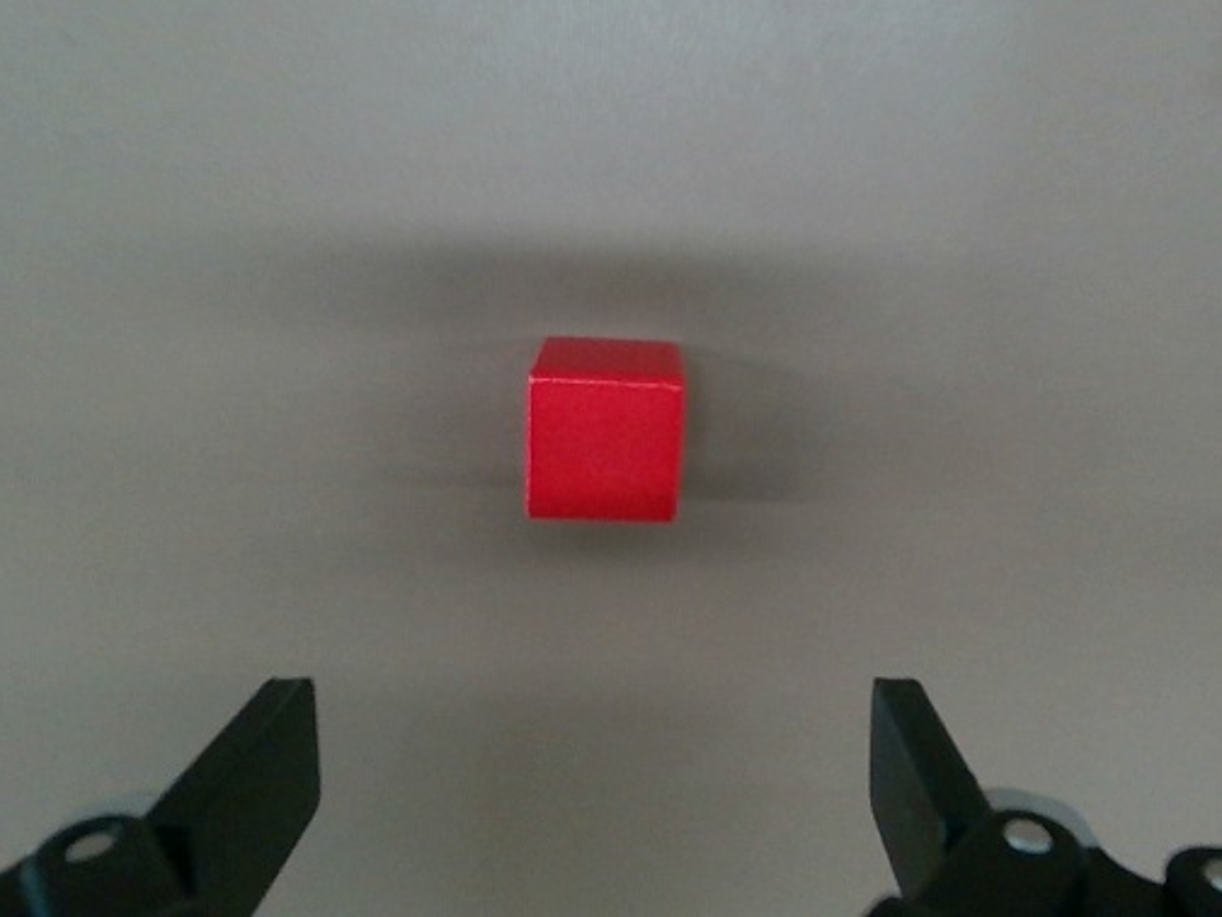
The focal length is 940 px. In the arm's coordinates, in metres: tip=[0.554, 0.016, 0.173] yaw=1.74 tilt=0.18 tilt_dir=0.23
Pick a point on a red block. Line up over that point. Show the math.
Red block: at (602, 433)
Going straight down, the gripper lands at: (615, 431)
Offset right in the image ≈ -0.004 m
Offset up in the image ≈ 0.000 m
Image right, in the arm's axes = (cos(yaw), sin(yaw)) = (cos(1.74), sin(1.74)) = (-0.168, 0.986)
Image up, in the arm's axes = (-sin(yaw), cos(yaw)) = (-0.986, -0.168)
Move = offset right * image right + offset up * image up = -0.004 * (-0.168, 0.986) + 0.000 * (-0.986, -0.168) = (0.001, -0.004) m
Target = tip + move = (0.554, 0.016) + (0.001, -0.004) = (0.555, 0.012) m
Distance to move = sqrt(0.001^2 + (-0.004)^2) = 0.004 m
Lined up before moving (within 0.02 m)? 0.004 < 0.02, so yes
